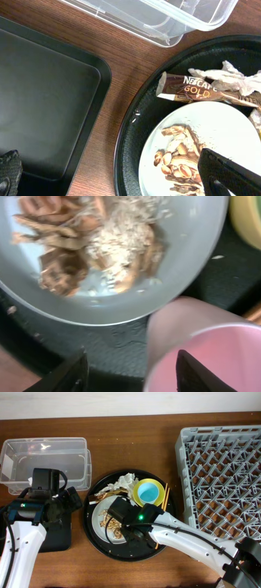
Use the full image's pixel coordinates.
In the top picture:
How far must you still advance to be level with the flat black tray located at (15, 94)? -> 5.6 inches.
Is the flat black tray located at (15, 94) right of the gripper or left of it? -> Left.
